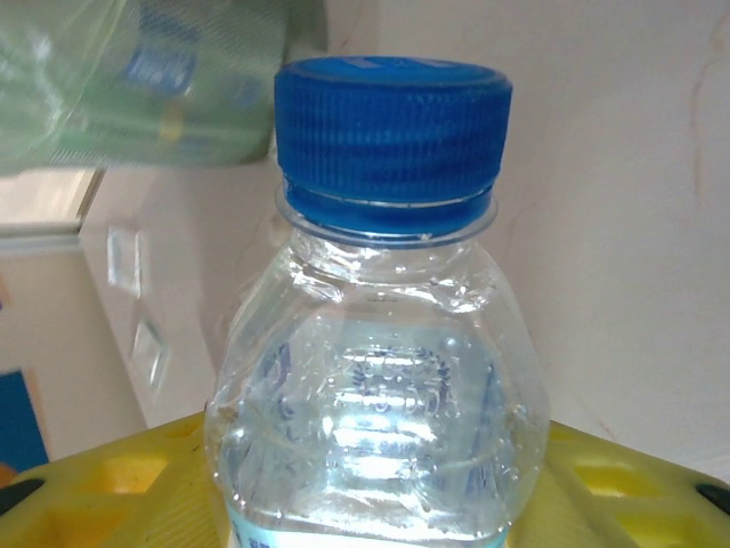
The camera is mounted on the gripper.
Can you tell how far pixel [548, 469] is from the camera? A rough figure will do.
0.07 m.
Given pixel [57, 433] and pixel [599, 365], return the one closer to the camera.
Pixel [599, 365].
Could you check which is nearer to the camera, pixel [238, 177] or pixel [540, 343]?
Pixel [540, 343].
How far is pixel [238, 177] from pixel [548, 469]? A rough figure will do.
0.47 m.
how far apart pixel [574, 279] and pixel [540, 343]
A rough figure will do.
0.05 m.
